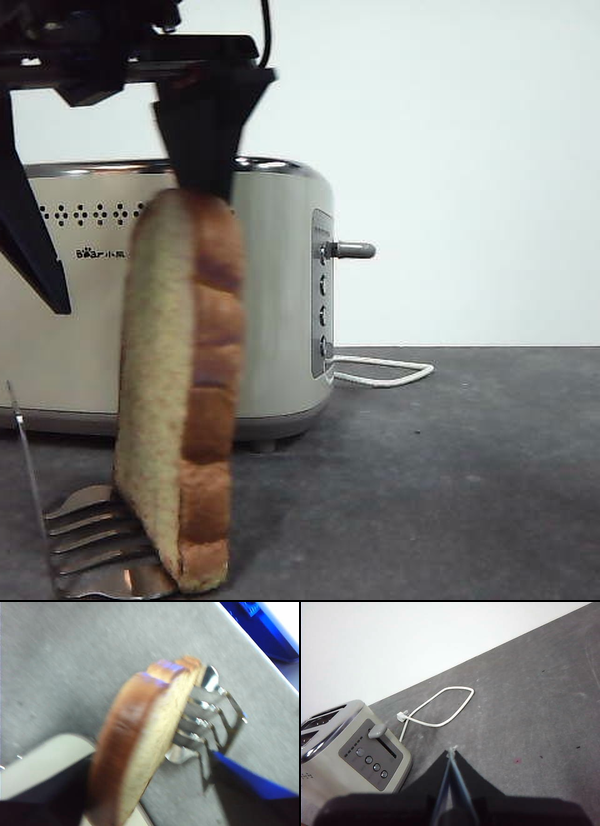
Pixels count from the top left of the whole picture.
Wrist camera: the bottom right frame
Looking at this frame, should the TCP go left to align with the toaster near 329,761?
yes
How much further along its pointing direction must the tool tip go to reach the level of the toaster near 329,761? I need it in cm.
~15.1 centimeters
